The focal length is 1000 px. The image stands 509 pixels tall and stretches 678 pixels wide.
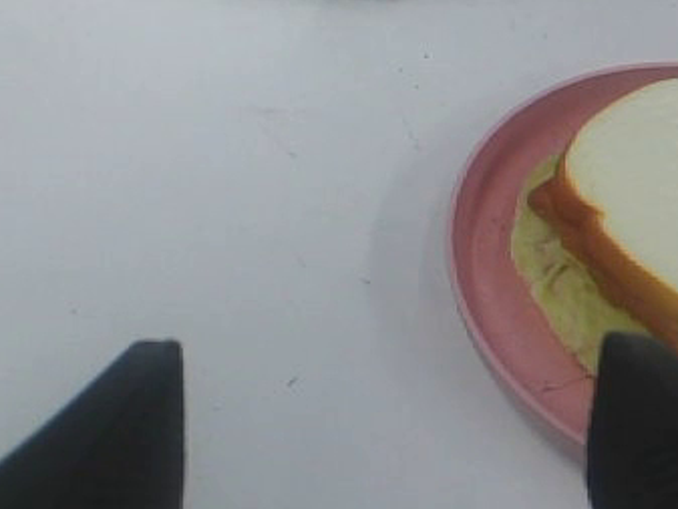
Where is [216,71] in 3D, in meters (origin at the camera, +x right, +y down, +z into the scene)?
(-0.064, -0.095, 0.518)

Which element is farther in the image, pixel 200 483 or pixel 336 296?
pixel 336 296

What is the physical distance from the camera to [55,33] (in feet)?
1.783

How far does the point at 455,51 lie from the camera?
1.693ft

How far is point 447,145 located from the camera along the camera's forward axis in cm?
47.7

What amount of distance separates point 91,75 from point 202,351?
18.3 cm

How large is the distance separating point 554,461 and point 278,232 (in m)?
0.155

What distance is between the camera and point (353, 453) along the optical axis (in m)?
0.388

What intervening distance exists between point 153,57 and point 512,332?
0.249 metres

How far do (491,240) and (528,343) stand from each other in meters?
0.049

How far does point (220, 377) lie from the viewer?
411 millimetres

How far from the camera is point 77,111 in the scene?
0.507 m

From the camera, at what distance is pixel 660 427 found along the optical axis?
3.85 inches

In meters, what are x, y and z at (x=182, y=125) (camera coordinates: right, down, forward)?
(-0.077, -0.064, 0.497)

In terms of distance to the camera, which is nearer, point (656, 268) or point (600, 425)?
point (600, 425)

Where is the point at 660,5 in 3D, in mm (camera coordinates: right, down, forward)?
(174, -135, 528)

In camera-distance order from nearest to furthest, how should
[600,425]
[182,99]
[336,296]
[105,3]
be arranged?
[600,425]
[336,296]
[182,99]
[105,3]

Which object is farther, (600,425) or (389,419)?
(389,419)

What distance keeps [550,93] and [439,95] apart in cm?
7.0

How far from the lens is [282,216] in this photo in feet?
1.504

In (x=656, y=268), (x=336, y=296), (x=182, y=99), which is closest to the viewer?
(x=656, y=268)

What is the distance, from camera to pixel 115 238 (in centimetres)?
45.7

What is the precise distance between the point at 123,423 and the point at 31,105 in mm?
444
